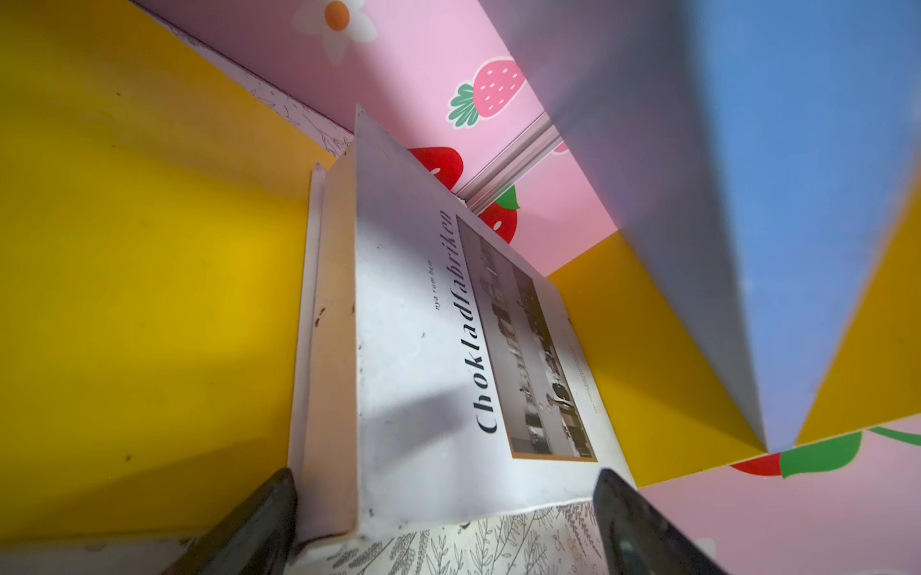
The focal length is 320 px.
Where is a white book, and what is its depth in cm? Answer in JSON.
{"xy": [458, 426], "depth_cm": 12.2}
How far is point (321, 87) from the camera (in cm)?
28.1
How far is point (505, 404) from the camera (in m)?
0.155
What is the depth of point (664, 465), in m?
0.247
